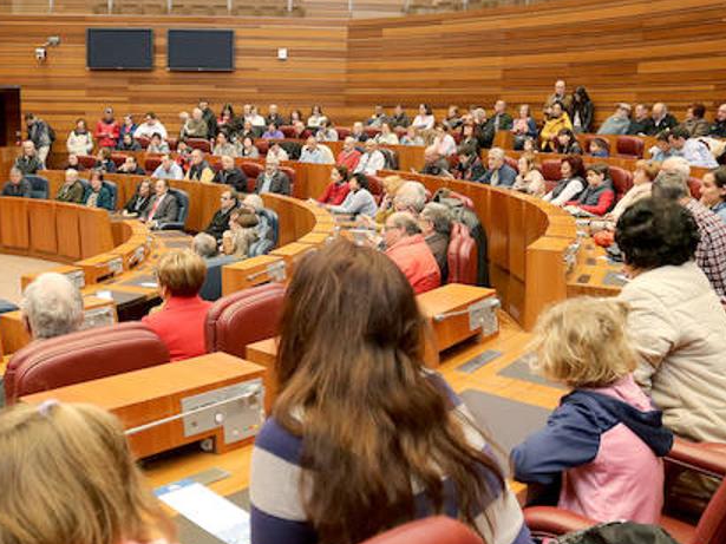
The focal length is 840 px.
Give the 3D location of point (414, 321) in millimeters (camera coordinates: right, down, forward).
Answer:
(75, 76, 1305)

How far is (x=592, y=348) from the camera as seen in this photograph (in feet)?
6.36

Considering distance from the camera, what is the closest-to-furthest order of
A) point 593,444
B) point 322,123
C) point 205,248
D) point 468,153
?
point 593,444 < point 205,248 < point 468,153 < point 322,123

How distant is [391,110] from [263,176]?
5232mm

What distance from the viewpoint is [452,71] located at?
1446 cm

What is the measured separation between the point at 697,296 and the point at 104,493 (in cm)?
188

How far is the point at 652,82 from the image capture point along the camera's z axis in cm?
1189

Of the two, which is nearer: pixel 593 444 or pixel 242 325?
pixel 593 444

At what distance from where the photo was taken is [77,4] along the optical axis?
1545 cm

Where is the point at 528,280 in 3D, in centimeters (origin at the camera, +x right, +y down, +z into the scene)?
(82, 4, 440)

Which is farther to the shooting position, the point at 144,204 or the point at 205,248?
the point at 144,204

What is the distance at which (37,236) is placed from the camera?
1061cm

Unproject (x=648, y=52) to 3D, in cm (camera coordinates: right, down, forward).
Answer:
(379, -296, 1192)

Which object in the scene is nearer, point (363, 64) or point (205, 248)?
point (205, 248)

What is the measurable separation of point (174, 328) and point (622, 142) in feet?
26.7

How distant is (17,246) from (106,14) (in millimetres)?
6536

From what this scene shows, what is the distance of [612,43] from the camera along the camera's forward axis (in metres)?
12.4

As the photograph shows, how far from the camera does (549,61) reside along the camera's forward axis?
43.6 ft

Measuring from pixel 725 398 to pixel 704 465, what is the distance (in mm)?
310

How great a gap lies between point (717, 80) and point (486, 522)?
10.8 meters

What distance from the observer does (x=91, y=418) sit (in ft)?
3.48

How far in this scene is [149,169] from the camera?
12751 mm

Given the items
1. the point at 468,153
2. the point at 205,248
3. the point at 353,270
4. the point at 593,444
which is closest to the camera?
the point at 353,270
